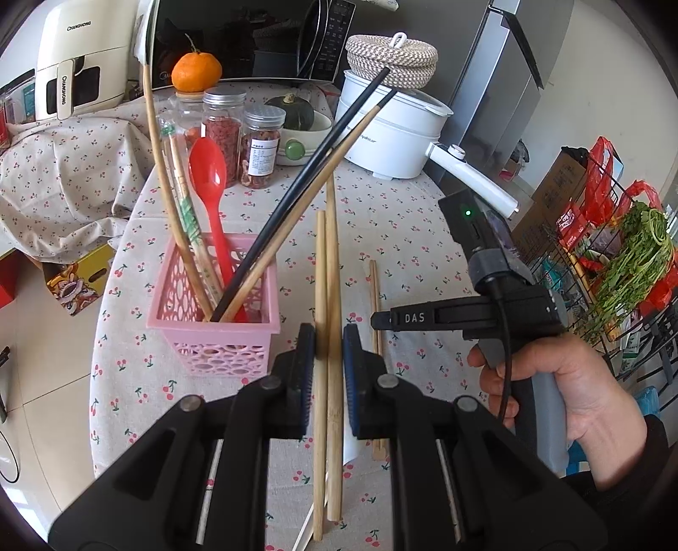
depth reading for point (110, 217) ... 0.419 metres
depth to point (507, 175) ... 1.925 metres
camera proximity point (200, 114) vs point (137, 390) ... point (137, 390)
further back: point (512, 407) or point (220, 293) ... point (220, 293)
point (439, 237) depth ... 0.417 metres
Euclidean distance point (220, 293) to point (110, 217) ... 0.487 metres
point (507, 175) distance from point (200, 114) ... 2.564 metres
